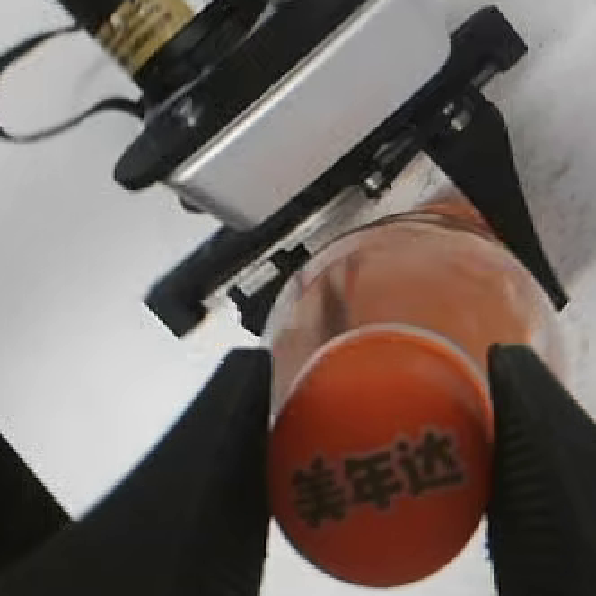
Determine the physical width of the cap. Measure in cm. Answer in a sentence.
The cap is roughly 2.5 centimeters across.
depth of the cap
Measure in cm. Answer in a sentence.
The cap appears at a camera distance of 9.9 centimeters.
